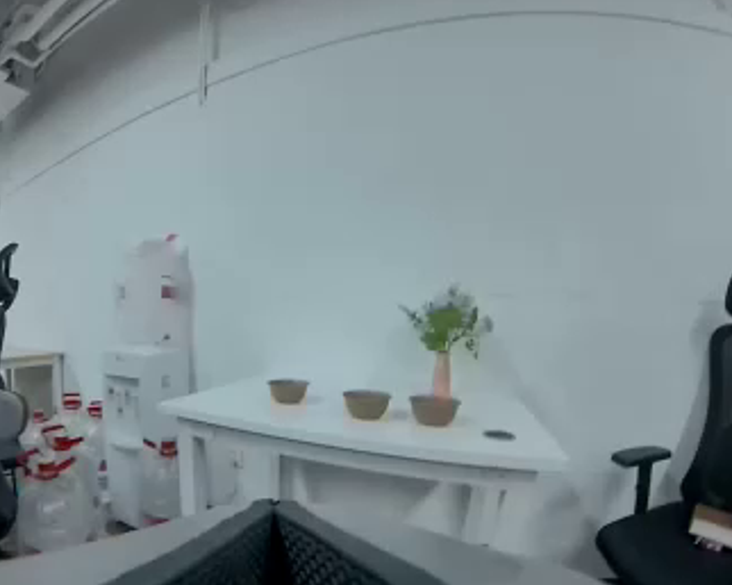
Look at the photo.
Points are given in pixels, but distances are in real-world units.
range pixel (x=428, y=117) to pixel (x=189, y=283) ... 122.2 centimeters
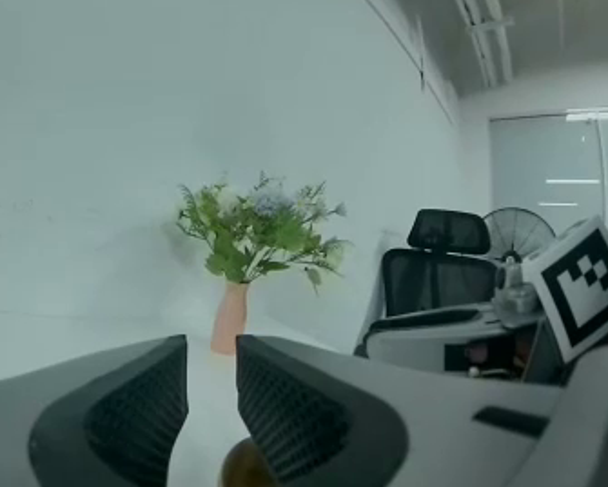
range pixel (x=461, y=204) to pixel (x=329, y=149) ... 237.1 centimeters
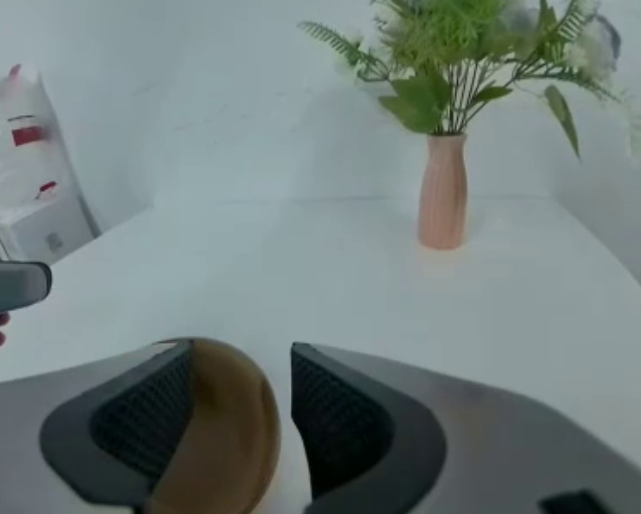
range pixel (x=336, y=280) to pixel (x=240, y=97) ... 38.2 centimeters
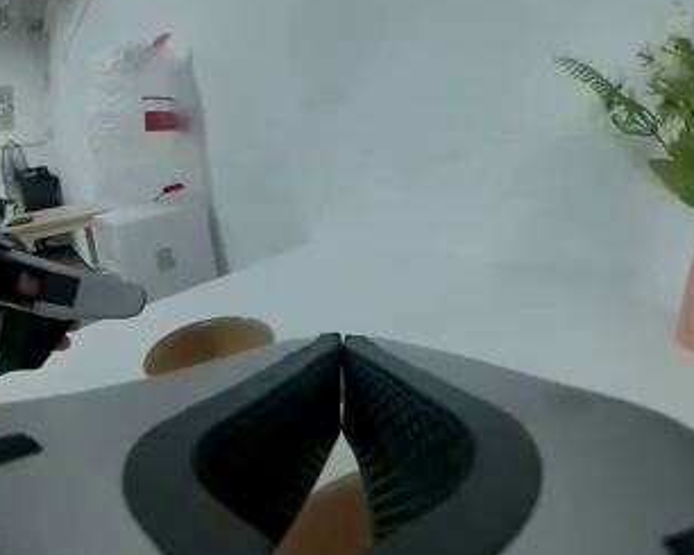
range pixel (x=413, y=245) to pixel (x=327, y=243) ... 20.6 centimeters
